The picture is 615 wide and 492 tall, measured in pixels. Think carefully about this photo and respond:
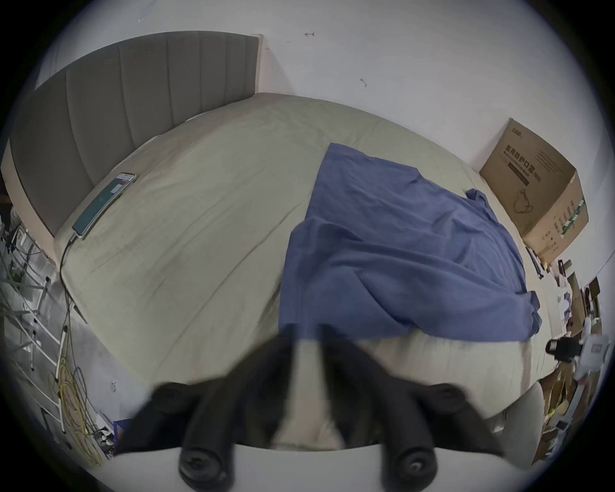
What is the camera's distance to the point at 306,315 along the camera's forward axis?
16.4 centimetres

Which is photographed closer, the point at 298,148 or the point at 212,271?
the point at 212,271

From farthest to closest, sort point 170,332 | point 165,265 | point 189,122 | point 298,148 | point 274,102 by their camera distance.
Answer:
point 274,102 > point 189,122 > point 298,148 > point 165,265 > point 170,332

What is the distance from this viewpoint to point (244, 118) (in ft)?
1.436

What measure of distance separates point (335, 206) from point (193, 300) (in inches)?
8.34

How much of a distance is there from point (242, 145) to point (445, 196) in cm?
47.1

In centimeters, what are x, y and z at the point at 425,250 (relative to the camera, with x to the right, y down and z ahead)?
(16.9, 0.6, 22.8)

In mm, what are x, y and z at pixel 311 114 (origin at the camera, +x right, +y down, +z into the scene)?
(13, -473, 539)

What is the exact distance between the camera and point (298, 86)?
0.754 metres

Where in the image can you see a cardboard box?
(540, 187)

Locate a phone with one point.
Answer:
(103, 203)

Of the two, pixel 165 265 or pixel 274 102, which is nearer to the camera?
pixel 165 265

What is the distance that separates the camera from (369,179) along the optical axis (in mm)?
312

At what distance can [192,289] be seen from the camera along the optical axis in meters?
0.152

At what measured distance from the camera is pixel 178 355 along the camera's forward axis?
113mm

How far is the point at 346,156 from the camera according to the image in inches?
13.79

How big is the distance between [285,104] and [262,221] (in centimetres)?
67.7

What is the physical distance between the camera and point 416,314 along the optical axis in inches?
6.52

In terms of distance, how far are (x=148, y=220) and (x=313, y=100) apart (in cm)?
93.8
